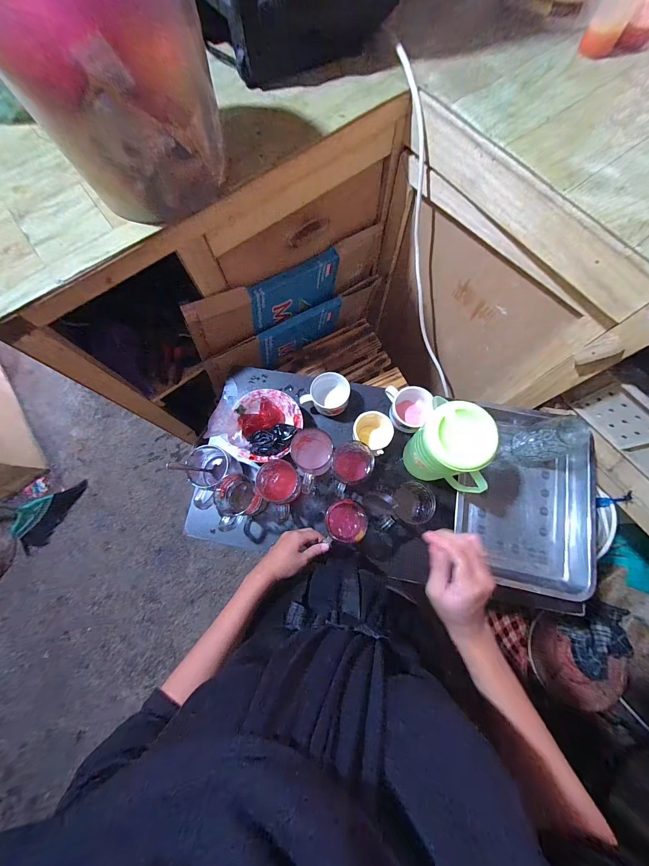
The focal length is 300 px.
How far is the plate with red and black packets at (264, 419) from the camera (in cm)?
62.9
